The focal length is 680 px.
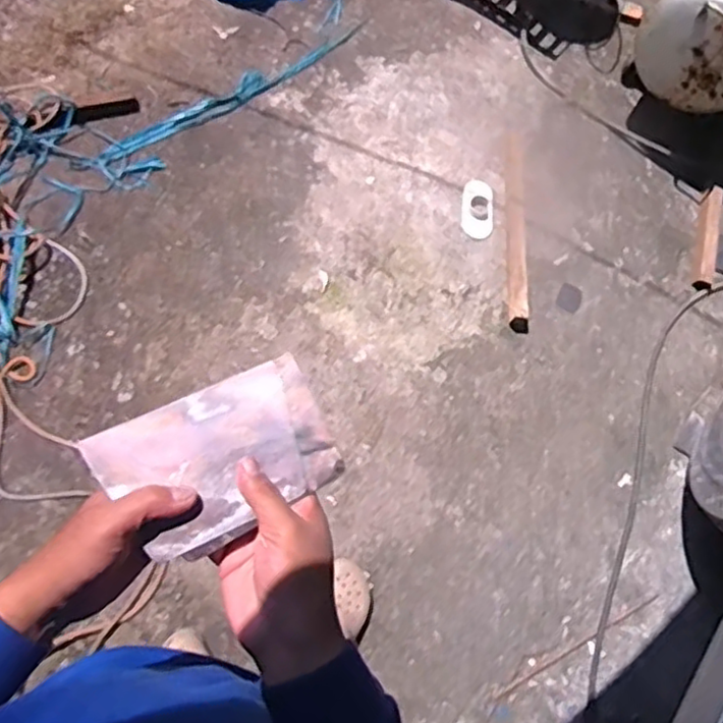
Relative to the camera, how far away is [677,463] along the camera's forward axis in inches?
68.55

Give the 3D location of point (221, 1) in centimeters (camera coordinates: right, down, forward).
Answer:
(-44.6, -114.6, 217.2)

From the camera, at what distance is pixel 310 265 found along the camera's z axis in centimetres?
177.6

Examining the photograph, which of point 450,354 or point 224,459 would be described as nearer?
point 224,459

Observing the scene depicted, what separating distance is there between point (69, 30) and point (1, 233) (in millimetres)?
742

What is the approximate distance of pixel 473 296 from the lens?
1780 millimetres

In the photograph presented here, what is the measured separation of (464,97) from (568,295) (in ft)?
2.282

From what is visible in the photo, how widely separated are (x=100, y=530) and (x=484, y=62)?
79.74 inches

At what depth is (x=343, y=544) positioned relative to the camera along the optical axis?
154.8 cm

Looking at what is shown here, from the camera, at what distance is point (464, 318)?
1759 millimetres

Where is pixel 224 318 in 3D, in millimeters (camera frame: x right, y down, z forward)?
(-346, -109, 1721)

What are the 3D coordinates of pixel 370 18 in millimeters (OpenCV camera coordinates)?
(27, -1078, 2147)

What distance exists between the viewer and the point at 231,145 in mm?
1931

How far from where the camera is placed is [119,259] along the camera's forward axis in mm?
1747

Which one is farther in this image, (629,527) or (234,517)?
(629,527)

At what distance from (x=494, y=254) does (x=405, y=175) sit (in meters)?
0.335

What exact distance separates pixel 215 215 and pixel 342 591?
1.023 m

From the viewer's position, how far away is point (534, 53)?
2.108m

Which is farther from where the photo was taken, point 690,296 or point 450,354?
point 690,296

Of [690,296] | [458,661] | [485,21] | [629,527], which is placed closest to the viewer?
[458,661]

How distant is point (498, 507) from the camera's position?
1.635m

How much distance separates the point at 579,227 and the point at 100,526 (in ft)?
5.407

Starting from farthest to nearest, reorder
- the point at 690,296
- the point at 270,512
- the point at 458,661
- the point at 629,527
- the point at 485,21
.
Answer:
the point at 485,21
the point at 690,296
the point at 629,527
the point at 458,661
the point at 270,512
